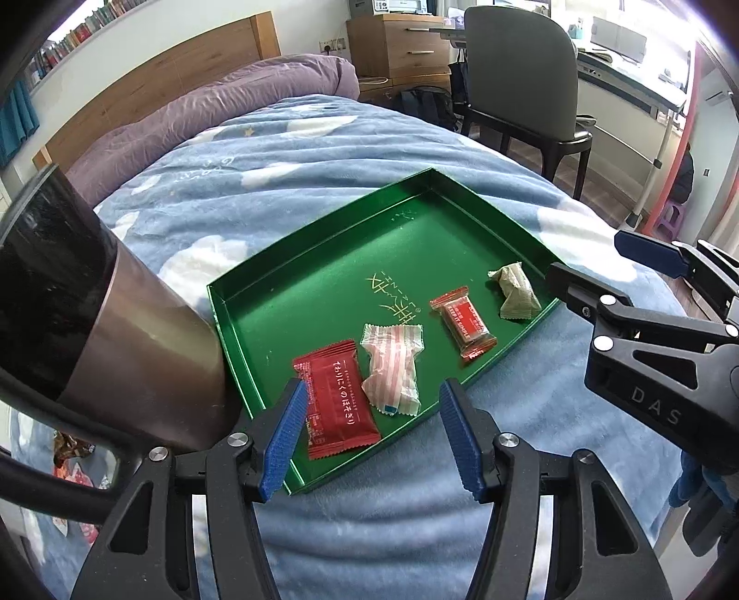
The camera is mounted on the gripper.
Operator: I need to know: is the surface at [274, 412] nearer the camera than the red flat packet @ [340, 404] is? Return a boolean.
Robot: true
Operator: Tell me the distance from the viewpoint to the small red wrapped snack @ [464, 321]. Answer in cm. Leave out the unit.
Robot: 21.9
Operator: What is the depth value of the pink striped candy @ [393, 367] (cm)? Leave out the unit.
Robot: 19.9
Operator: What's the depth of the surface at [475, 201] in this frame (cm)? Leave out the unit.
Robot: 28.6
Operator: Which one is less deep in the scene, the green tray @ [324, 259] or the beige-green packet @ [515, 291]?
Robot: beige-green packet
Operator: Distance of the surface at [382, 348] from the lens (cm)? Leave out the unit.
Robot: 20.9
